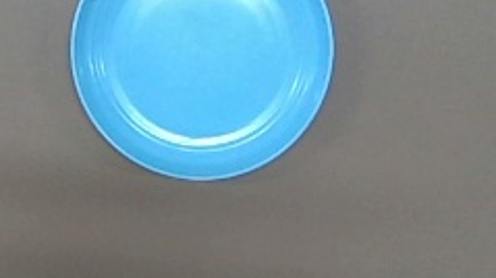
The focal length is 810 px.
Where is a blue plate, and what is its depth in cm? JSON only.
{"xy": [202, 36], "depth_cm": 62.0}
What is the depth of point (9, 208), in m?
0.646
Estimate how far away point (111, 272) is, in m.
0.652
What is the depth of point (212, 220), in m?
0.646
